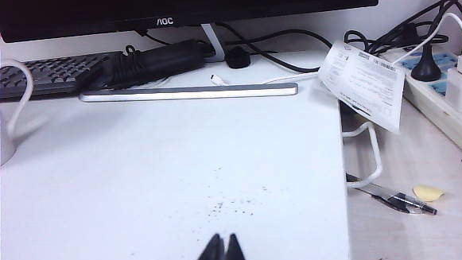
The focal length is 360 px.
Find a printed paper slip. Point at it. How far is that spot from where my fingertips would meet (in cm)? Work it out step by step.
Where the fingertips would meet: pixel (225, 239), depth ≈ 9.6 cm
Printed paper slip: pixel (366, 87), depth ≈ 42.8 cm
Ahead = object depth − fingertip depth = 42.8 − 9.6 = 33.2 cm
Right of the fingertips ≈ 13.6 cm
Down from the fingertips ≈ -5.1 cm
Total distance = √(ahead² + right² + down²) = √(33.2² + 13.6² + (-5.1)²) = 36.2 cm
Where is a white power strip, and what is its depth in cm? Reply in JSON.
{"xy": [455, 122], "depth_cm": 39.1}
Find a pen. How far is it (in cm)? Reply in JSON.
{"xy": [405, 201], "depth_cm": 33.5}
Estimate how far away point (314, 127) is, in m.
0.365
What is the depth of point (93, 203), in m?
0.301
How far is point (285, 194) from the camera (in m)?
0.283
